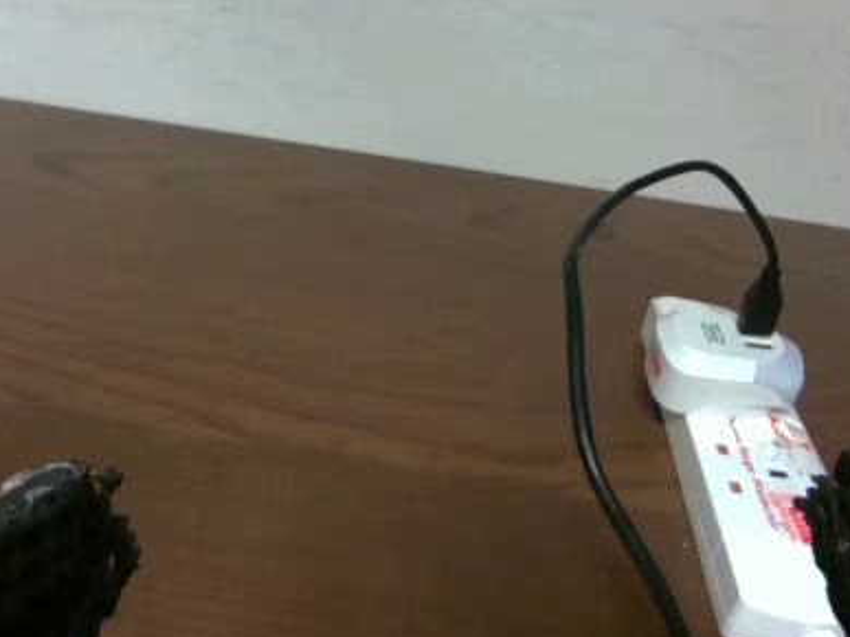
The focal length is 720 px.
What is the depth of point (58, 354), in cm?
36.0
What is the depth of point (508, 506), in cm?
31.4
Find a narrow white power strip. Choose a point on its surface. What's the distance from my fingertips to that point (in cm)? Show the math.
Where the fingertips would meet: pixel (446, 529), depth: about 9.5 cm
Narrow white power strip: pixel (725, 376), depth: about 34.2 cm
Ahead = object depth - fingertip depth = 34.2 - 9.5 = 24.7 cm
Right of the fingertips: about 13.4 cm
Down from the fingertips: about 1.8 cm
Distance = sqrt(ahead^2 + right^2 + down^2) = sqrt(24.7^2 + 13.4^2 + 1.8^2) = 28.2 cm
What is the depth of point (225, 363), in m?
0.371
